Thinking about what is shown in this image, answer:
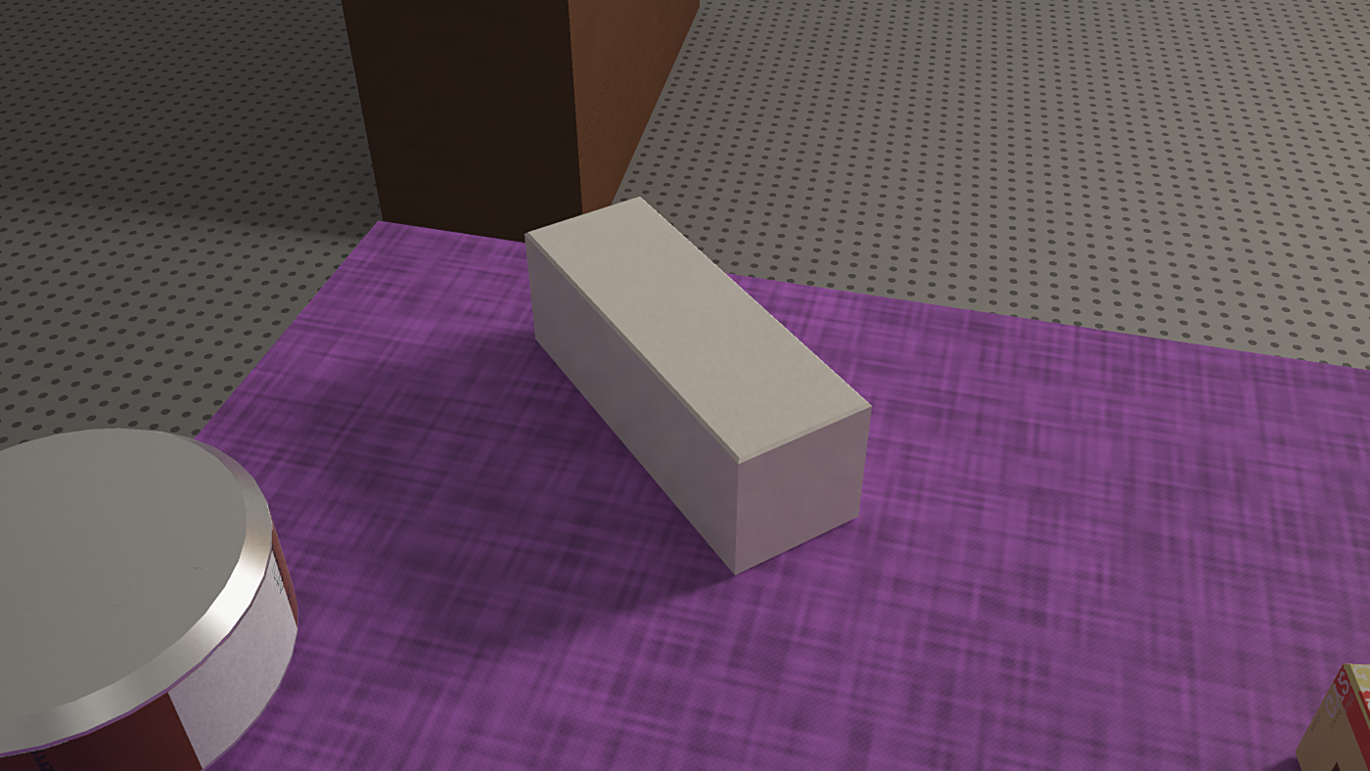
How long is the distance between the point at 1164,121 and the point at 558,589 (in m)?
1.760

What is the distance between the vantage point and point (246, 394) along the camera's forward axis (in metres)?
0.338

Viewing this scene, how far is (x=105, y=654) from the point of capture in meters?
0.228

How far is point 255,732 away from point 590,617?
7.4cm

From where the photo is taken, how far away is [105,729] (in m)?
0.222

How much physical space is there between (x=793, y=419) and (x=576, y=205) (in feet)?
4.110

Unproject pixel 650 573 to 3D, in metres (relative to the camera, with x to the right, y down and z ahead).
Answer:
(-0.008, 0.044, 0.288)

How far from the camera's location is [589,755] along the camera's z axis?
0.251 m

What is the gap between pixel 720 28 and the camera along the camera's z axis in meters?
2.077

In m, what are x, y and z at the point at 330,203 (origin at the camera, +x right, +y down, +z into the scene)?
(-0.475, -0.245, 1.663)

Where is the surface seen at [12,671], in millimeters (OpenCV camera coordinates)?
(-122, 52, 225)

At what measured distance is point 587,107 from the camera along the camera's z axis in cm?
146.5

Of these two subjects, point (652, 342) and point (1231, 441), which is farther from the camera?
point (1231, 441)

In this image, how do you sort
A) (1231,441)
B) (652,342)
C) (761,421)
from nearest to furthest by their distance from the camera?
1. (761,421)
2. (652,342)
3. (1231,441)

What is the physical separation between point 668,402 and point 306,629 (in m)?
0.095

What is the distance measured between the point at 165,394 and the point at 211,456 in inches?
46.79

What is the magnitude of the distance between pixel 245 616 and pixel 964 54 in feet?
6.321

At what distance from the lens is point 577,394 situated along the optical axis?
1.107 feet

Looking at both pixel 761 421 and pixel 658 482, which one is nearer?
pixel 761 421

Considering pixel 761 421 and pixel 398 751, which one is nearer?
pixel 398 751

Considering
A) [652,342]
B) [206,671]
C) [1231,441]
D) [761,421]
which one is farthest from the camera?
[1231,441]

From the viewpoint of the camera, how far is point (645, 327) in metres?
0.299

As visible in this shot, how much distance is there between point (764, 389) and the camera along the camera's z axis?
0.281m
